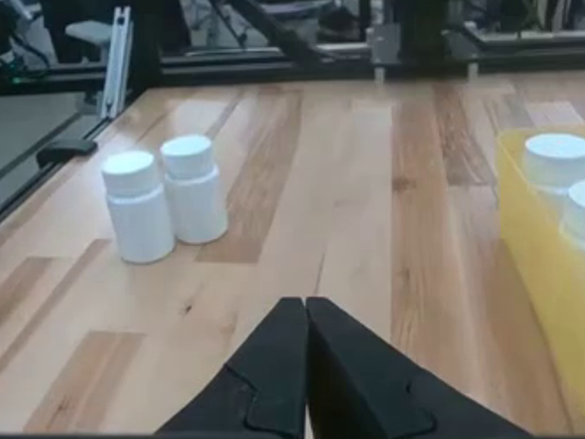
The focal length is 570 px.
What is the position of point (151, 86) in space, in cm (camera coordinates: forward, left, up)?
(75.7, 19.1, 17.9)

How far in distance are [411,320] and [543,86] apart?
0.428 metres

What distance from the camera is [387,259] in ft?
1.245

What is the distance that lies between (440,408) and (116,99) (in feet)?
2.217

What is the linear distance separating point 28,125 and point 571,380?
10.573ft

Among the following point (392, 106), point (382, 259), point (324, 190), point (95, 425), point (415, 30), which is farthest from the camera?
point (415, 30)

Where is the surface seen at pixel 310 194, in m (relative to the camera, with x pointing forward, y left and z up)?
(0.466, -0.013, 0.021)

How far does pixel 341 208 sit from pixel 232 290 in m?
0.124

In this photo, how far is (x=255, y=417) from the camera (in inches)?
2.44

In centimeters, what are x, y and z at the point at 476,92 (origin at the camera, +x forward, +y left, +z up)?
(64.2, -20.2, 14.0)

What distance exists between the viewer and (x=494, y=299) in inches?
13.28

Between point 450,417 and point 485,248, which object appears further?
point 485,248

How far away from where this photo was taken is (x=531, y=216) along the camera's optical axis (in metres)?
0.316

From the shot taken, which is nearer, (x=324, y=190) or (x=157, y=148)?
(x=324, y=190)

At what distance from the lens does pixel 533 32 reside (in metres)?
0.739

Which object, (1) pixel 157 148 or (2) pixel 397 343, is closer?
(2) pixel 397 343

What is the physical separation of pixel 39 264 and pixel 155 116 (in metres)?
0.303

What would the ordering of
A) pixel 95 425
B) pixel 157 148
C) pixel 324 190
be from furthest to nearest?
pixel 157 148, pixel 324 190, pixel 95 425

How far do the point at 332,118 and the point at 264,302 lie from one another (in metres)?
0.311

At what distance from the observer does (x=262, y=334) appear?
0.287ft

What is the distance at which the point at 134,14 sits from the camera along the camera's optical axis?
69.9 centimetres

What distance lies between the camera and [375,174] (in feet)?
1.594

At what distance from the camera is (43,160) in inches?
22.58
